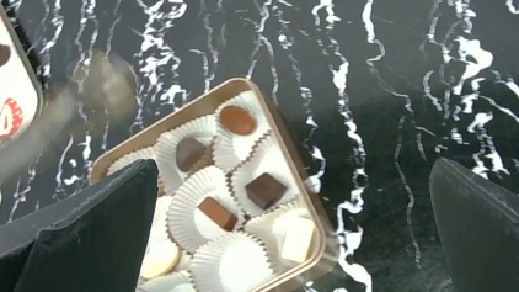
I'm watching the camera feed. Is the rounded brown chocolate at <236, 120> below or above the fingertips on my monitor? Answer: above
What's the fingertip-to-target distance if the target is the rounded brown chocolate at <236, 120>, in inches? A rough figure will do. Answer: 13 inches
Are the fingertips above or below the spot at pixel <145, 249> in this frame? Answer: above
